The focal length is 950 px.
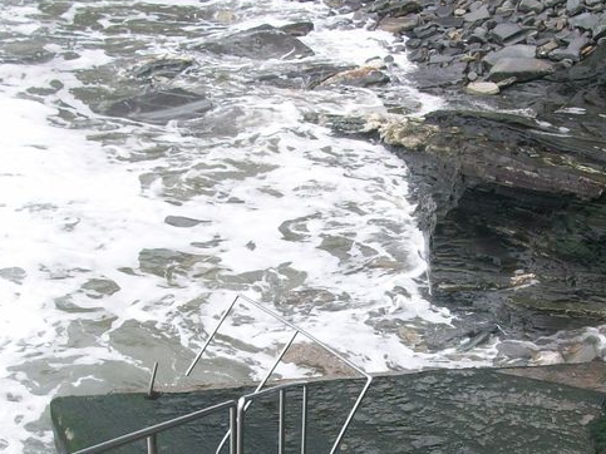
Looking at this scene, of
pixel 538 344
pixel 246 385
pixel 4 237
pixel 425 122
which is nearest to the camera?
pixel 246 385

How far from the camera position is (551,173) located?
9175 millimetres

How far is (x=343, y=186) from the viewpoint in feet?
37.4

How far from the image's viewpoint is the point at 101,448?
2.67m

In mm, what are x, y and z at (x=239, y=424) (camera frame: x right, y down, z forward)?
(-234, 724, 3487)

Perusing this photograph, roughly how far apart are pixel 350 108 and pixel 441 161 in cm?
322

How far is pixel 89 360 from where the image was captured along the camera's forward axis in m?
7.80

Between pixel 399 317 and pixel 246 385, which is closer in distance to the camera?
pixel 246 385

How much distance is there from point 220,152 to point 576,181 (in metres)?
4.97

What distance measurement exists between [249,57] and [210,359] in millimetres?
9161

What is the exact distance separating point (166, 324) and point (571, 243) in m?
3.80

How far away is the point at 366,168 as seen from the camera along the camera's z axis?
11.8 metres

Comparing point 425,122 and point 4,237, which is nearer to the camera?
point 4,237

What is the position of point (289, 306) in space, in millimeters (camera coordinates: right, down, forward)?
(-124, 738, 8852)

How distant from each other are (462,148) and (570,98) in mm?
3550

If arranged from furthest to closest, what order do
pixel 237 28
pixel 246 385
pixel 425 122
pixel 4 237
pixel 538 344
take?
pixel 237 28
pixel 425 122
pixel 4 237
pixel 538 344
pixel 246 385

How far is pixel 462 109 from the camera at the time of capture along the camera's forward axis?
1251 centimetres

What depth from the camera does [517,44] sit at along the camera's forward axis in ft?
50.3

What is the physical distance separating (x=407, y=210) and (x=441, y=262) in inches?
68.2

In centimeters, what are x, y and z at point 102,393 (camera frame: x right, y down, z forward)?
(-149, 125, 725)

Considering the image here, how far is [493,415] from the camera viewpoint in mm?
6324

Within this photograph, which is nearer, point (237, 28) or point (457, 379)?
point (457, 379)

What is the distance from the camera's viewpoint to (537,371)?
6.97 metres
